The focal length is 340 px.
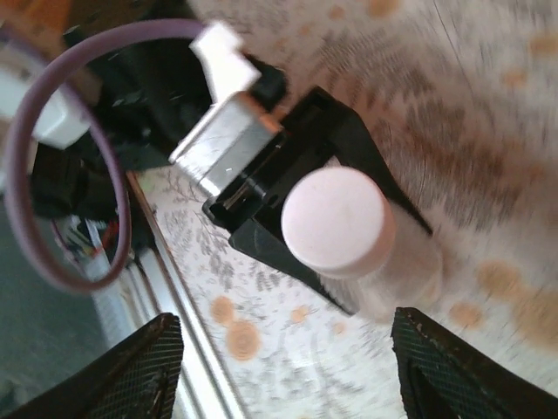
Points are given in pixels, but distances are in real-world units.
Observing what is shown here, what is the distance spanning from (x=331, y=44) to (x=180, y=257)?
1.036ft

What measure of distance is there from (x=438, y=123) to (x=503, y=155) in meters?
0.065

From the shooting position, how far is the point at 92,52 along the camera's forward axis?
5.02 inches

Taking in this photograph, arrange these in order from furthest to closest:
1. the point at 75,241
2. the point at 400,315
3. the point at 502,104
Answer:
the point at 75,241, the point at 502,104, the point at 400,315

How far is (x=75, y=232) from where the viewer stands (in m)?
0.498

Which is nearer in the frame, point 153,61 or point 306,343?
point 153,61

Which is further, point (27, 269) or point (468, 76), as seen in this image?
point (27, 269)

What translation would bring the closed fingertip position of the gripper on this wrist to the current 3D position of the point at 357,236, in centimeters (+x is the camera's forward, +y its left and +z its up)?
(1.9, -2.4, 2.4)

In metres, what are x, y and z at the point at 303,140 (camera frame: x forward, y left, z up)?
(0.190, -0.013, 0.040)

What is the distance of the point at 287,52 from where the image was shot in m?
0.433

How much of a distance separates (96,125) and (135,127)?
0.026 m

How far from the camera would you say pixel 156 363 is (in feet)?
0.256

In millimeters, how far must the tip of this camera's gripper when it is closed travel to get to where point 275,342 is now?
257

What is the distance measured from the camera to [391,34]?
376 mm

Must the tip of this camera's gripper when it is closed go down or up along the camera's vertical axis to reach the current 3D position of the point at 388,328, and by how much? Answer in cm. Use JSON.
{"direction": "down", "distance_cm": 6.9}

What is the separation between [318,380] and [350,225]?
0.795 ft

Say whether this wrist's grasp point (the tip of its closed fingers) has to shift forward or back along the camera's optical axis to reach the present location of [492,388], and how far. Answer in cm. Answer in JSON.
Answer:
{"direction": "back", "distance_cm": 4.2}

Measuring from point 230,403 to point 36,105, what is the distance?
0.313 meters

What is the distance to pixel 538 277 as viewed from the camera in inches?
10.32

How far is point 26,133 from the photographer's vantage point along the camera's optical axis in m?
0.118

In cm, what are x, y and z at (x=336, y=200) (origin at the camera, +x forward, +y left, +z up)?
(12.1, -2.0, 0.4)

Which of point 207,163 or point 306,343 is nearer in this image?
point 207,163

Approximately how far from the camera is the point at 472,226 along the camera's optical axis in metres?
0.291

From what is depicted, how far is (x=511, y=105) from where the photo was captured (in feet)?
1.000

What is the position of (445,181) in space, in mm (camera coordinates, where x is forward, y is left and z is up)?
(310, -152, 29)

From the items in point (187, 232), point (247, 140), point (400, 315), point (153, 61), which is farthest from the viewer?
point (187, 232)

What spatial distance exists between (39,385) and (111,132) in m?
0.394
